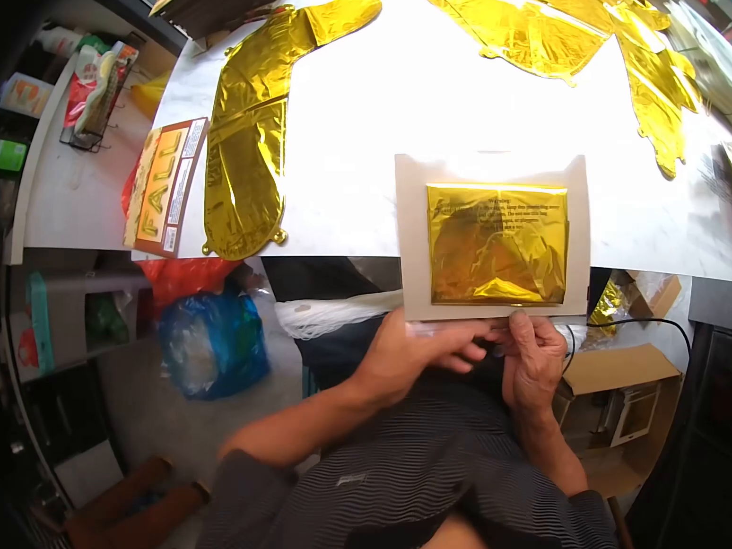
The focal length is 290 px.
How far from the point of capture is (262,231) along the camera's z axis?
30.1 centimetres

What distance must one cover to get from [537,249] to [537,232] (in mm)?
16

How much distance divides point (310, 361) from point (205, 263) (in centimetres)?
49.8

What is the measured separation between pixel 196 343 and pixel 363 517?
83.1cm

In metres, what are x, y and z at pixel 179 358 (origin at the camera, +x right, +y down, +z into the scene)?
(-0.660, 0.279, 0.836)

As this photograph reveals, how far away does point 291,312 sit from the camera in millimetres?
462

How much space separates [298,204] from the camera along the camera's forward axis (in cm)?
30.1

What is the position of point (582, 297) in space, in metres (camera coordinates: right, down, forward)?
(0.215, 0.021, 0.232)

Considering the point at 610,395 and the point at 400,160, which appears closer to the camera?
the point at 400,160

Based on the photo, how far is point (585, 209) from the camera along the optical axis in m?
0.22

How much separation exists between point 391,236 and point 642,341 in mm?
1060

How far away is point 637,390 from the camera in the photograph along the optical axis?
1.730 feet

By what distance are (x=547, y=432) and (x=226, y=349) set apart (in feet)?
2.71

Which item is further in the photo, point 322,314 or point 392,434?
point 322,314

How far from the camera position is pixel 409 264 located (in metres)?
0.28

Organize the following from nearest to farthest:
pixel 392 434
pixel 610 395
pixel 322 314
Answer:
pixel 392 434
pixel 322 314
pixel 610 395

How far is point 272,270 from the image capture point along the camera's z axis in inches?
19.36

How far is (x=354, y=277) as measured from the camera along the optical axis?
49.8 cm

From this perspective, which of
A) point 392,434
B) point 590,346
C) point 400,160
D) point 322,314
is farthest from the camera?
point 590,346

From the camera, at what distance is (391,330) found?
286 millimetres

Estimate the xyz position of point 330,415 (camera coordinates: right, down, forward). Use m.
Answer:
(-0.040, 0.146, 0.280)

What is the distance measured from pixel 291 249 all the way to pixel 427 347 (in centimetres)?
17.1
